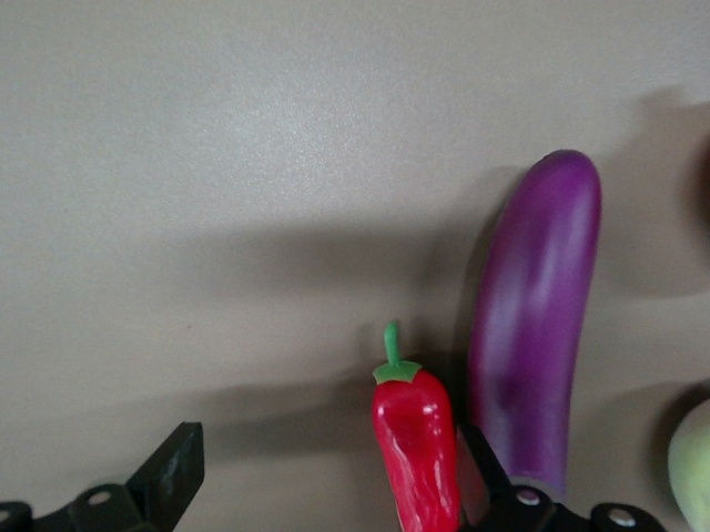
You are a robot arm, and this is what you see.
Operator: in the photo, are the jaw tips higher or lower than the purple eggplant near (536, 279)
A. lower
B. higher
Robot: A.
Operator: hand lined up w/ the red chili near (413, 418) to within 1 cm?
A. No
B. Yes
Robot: A.
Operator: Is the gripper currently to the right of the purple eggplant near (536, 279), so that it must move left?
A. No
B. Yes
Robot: A.
